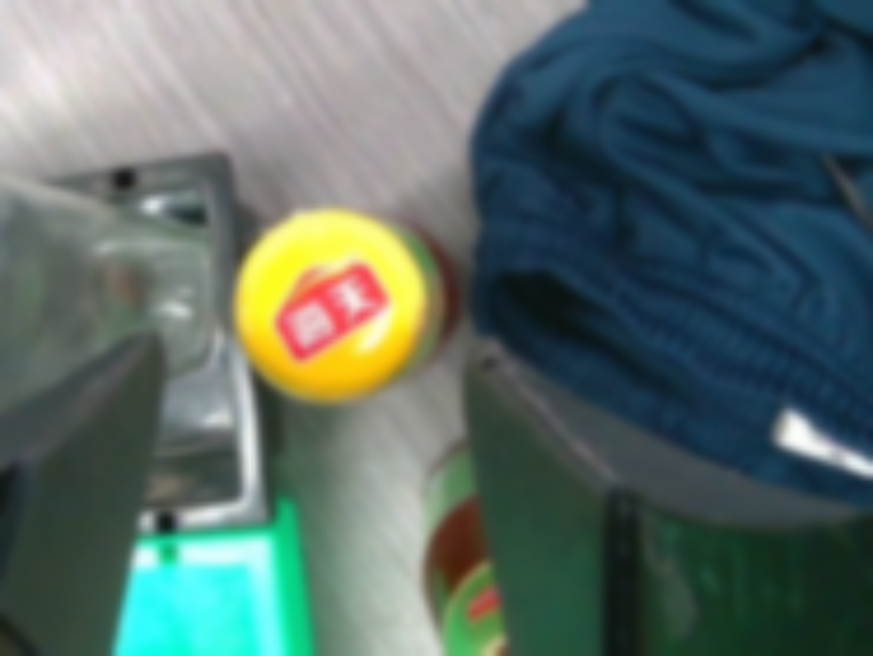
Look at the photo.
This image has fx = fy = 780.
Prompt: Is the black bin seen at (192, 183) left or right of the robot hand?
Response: Left

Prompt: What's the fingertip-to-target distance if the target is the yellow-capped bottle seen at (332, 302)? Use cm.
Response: 2.4 centimetres

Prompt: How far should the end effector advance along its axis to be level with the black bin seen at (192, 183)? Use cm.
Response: 9.6 centimetres

